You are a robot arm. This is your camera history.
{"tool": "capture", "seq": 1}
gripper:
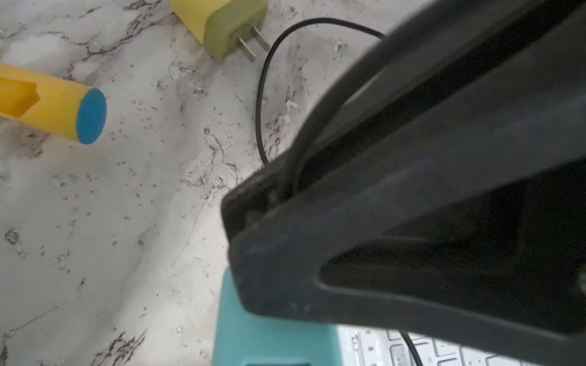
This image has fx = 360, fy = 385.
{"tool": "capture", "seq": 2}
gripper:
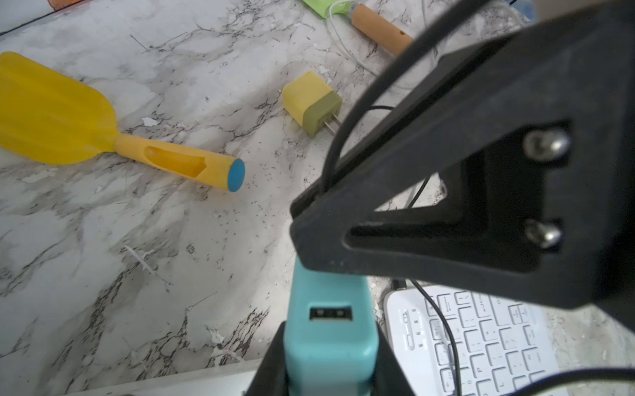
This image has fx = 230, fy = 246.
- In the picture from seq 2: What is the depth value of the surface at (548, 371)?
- The surface at (548, 371) sits about 196 millimeters away.
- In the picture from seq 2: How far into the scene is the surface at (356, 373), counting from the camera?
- I'd say 62 millimeters.
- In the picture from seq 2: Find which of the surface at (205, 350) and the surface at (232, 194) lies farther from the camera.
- the surface at (232, 194)
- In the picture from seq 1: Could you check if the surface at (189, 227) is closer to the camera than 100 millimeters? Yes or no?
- No
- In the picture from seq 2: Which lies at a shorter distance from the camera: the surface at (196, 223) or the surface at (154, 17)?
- I'd say the surface at (196, 223).
